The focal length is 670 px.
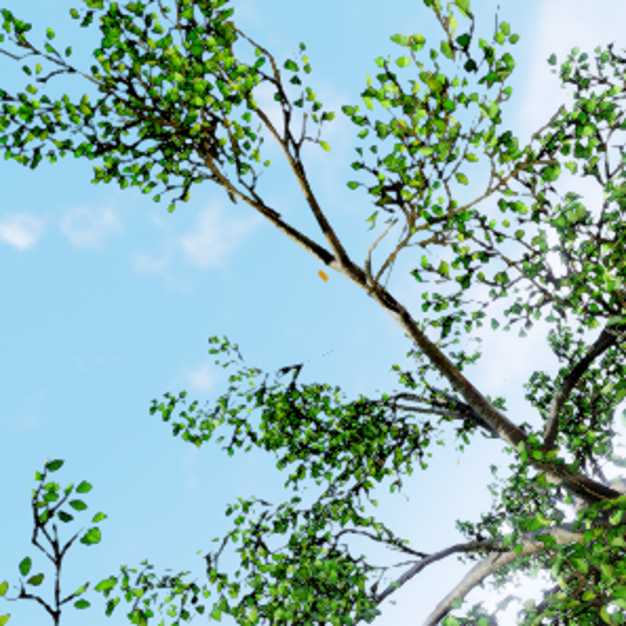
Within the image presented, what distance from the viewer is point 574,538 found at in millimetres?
8941

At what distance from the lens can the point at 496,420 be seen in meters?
8.58

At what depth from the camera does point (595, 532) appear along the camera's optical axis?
581cm

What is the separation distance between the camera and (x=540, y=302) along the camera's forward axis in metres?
8.53

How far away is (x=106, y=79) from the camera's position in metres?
7.50

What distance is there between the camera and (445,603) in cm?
1109

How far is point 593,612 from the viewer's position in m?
4.94

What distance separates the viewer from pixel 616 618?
542cm

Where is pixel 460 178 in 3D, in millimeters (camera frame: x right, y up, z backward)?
(1407, 1301, -6836)

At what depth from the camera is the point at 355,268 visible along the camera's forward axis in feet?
27.1
